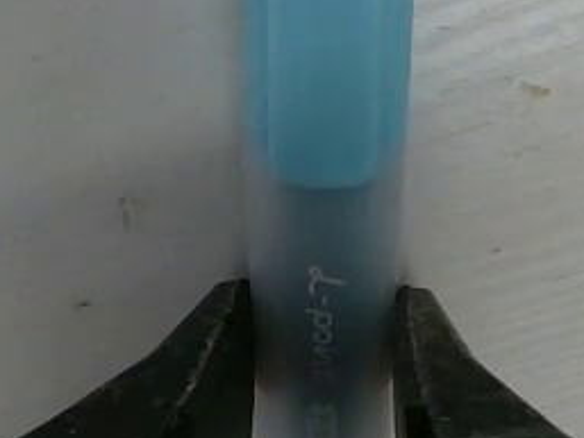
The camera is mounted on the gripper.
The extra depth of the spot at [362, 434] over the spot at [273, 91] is 1 inch.
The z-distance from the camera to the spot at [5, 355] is 6 inches.
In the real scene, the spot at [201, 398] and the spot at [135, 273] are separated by 2 inches, point to point.
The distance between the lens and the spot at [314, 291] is 5 inches.
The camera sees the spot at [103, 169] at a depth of 5 inches.
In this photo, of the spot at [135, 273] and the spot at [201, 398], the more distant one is the spot at [135, 273].
